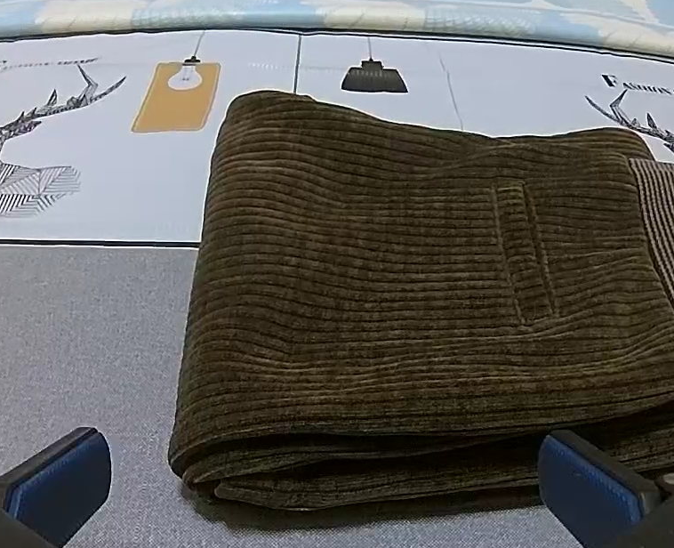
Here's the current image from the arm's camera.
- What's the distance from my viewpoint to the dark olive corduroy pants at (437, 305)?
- 31.2cm.
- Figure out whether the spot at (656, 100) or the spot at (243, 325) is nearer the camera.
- The spot at (243, 325).
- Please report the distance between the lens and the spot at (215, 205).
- 34.6cm.
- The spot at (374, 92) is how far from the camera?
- 55.3cm.
